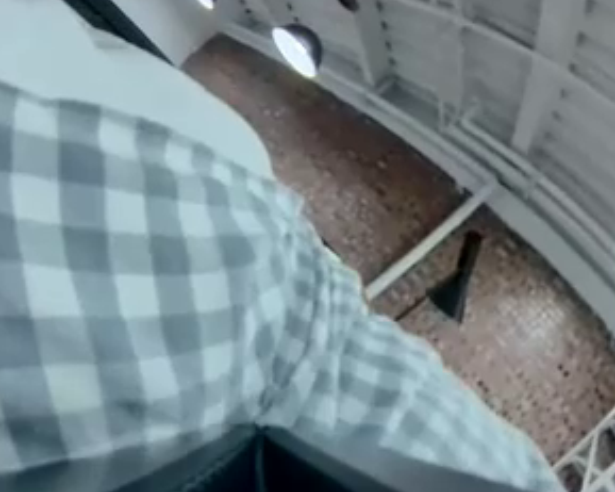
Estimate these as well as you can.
**Question:** The spot at pixel (350,35) is how far from the camera?
**Answer:** 3.66 metres

**Question:** Is the spot at pixel (537,277) further back in the scene than the spot at pixel (233,13)? Yes or no?
**Answer:** no

**Question:** in the picture how much farther away the spot at pixel (501,318) is than the spot at pixel (499,18)
**Answer:** 0.63 metres

**Question:** How far off is the spot at pixel (443,90) from whoever took this picture?
**Answer:** 2.75 metres

